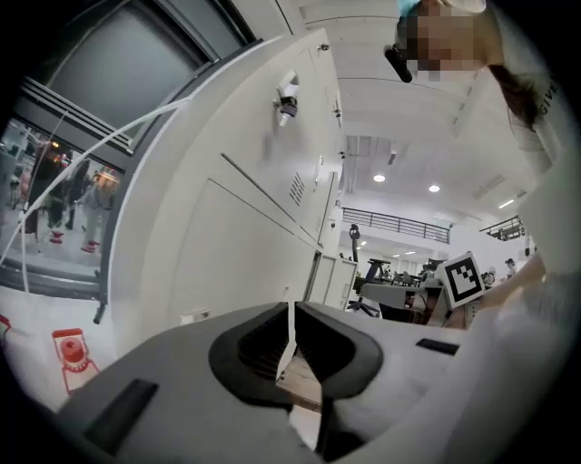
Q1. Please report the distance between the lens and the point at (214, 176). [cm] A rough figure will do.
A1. It's 13cm away.

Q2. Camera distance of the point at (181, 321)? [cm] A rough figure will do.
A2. About 11cm from the camera.

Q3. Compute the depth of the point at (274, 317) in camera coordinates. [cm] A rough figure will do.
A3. I'd say 8cm.

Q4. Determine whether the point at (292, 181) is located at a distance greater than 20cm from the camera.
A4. yes

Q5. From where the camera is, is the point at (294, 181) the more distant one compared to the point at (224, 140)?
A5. yes

